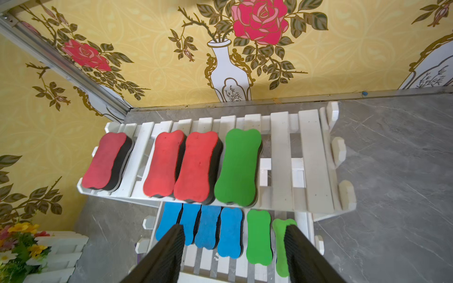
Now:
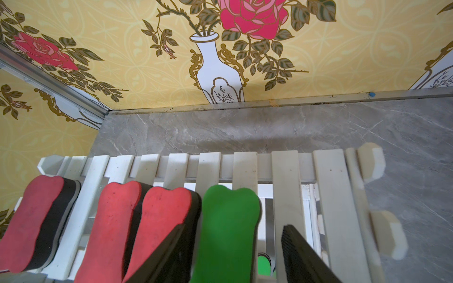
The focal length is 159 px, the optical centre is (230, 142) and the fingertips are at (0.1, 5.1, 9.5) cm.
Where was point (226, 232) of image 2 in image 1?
[240, 154]
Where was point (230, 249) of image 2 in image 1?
[243, 162]
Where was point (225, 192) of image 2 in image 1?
[240, 132]
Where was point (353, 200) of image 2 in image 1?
[322, 138]
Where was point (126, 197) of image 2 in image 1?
[174, 139]
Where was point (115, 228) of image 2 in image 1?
[168, 156]
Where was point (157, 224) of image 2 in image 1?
[197, 151]
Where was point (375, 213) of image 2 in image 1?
[333, 142]
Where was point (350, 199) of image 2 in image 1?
[320, 137]
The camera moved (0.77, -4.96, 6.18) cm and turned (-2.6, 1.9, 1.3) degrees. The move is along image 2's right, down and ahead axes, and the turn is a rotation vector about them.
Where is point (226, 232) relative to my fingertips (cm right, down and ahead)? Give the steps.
In image 1: (240, 154)
Lens distortion: small
With the camera's turn undone = (240, 154) rotated by (2.6, -1.9, -1.3) degrees = (235, 147)
Parallax in y = 147 - 232 = -85 px
Pixels from centre = 147 - 142 = 5 px
Depth = (focal length * move down - pixels from centre * move ahead) / parallax = (159 * (-4.96) - 5 * 6.18) / (-85) = (-788.64 - 30.9) / (-85) = -819.54 / (-85) = 9.6 cm
Right of the camera ≈ -0.3 cm
Down from the camera ≈ 5.1 cm
Offset = (right, down, depth) - fingertips = (-0.3, 5.1, 9.6) - (0.1, 5.1, 9.5) = (-0.4, 0.0, 0.1) cm
Between the fingers? yes
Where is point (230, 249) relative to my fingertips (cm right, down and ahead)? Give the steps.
In image 1: (243, 162)
Lens distortion: small
With the camera's turn undone = (243, 162) rotated by (2.6, -1.9, -1.3) degrees = (238, 154)
Parallax in y = 154 - 249 = -95 px
Pixels from centre = 154 - 142 = 12 px
Depth = (focal length * move down - pixels from centre * move ahead) / parallax = (159 * (-4.96) - 12 * 6.18) / (-95) = (-788.64 - 74.16) / (-95) = -862.8 / (-95) = 9.1 cm
Right of the camera ≈ 0.0 cm
Down from the camera ≈ 5.7 cm
Offset = (right, down, depth) - fingertips = (0.0, 5.7, 9.1) - (0.1, 5.1, 9.5) = (-0.1, 0.6, -0.4) cm
Between the fingers? yes
